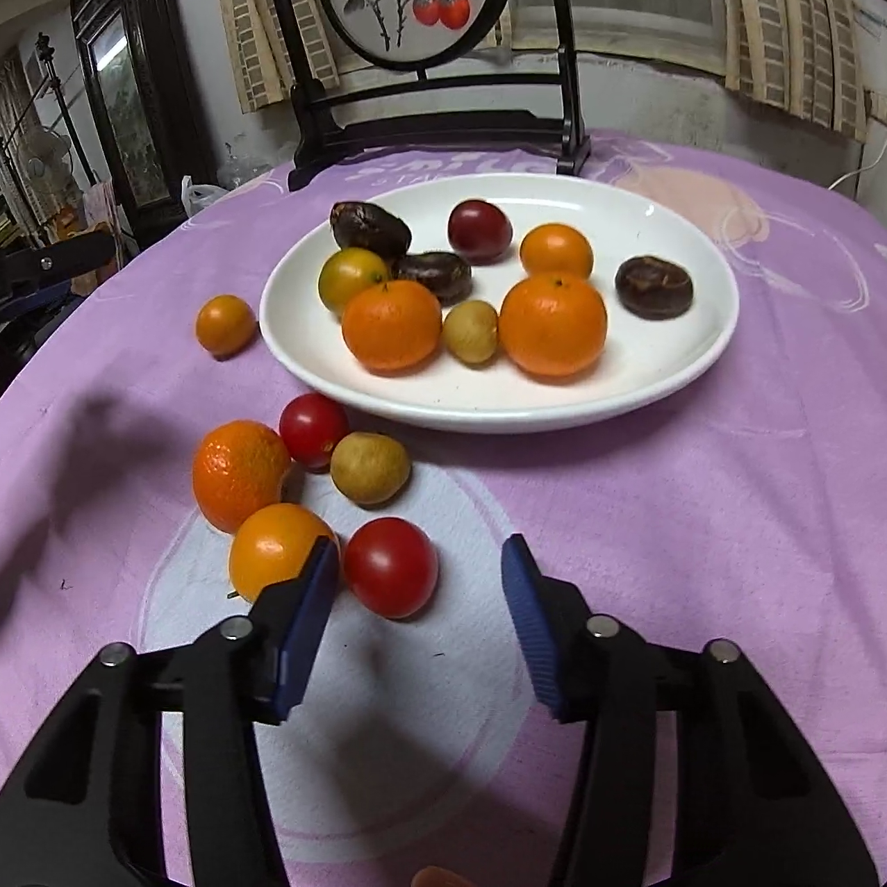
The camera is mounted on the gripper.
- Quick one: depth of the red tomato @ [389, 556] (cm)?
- Approx. 12.0 centimetres.
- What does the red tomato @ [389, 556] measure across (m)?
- Approx. 0.030 metres.
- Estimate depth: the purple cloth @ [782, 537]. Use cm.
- Approx. 11.2 centimetres.
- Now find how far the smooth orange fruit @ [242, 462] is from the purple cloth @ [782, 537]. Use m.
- Approx. 0.200 metres.
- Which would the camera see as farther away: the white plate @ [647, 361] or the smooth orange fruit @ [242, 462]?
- The white plate.
